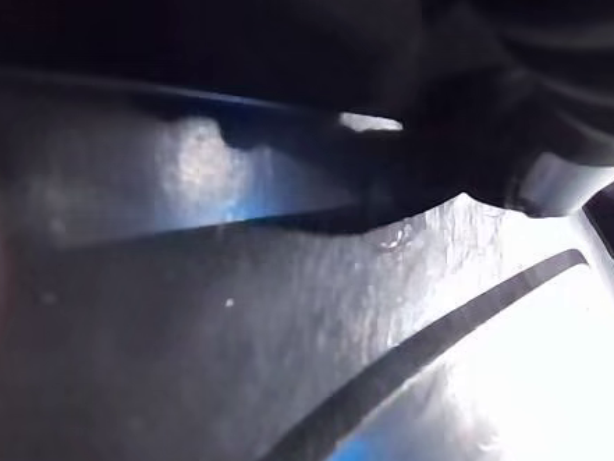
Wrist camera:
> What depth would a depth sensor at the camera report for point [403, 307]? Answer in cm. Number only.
9.5
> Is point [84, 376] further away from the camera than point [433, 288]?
no
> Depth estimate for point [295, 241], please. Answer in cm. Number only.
8.4
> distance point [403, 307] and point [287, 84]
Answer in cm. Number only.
5.2
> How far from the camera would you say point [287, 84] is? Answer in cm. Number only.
7.6
